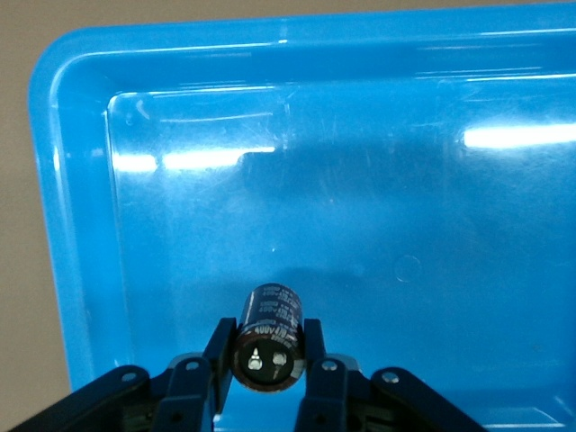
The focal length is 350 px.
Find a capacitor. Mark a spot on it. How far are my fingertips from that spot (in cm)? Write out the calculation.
Where the fingertips would meet: at (268, 351), depth ~ 16.4 cm
Capacitor: at (268, 336), depth ~ 13.5 cm
Ahead = object depth - fingertip depth = 13.5 - 16.4 = -2.9 cm
Right of the fingertips ~ 0.2 cm
Down from the fingertips ~ -1.7 cm
Total distance = sqrt(ahead**2 + right**2 + down**2) = sqrt((-2.9)**2 + 0.2**2 + (-1.7)**2) = 3.4 cm
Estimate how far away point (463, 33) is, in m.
0.16
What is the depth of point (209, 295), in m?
0.21
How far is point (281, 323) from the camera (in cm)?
14.2
